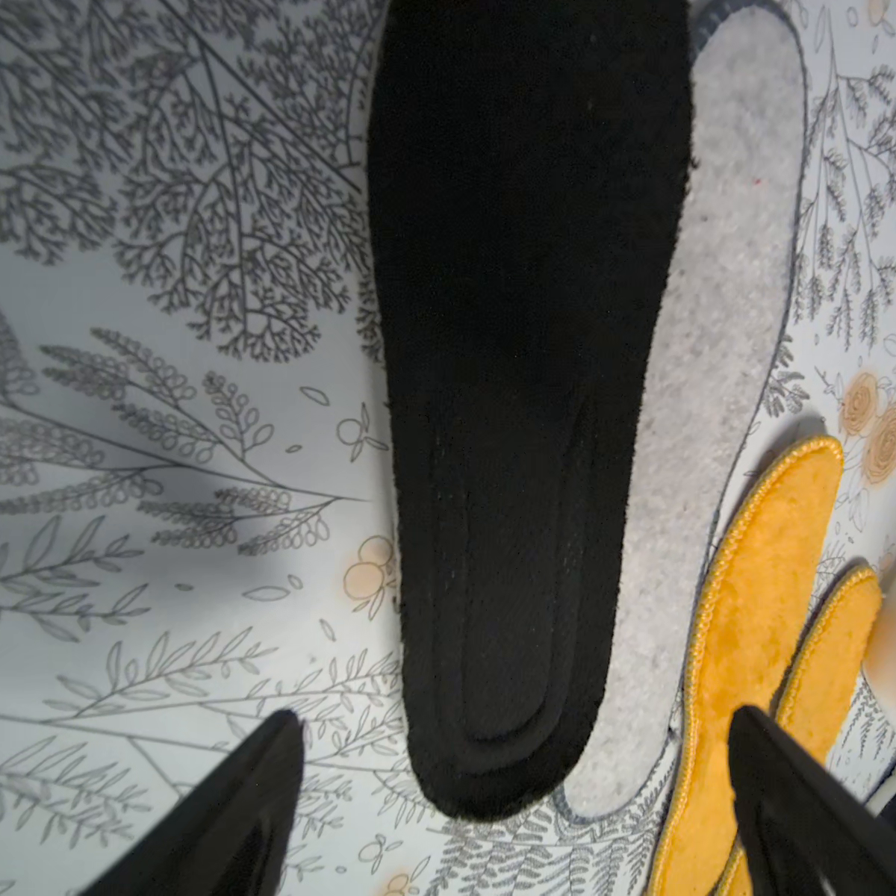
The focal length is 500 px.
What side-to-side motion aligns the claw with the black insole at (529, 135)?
0.4 centimetres to the right
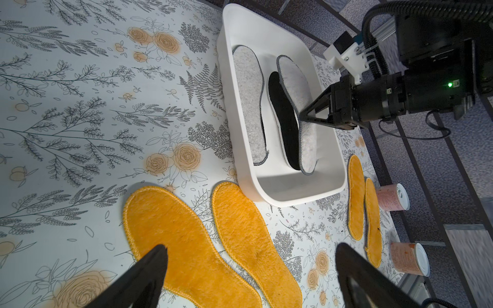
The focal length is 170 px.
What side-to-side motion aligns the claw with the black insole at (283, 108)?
7.8 centimetres to the right
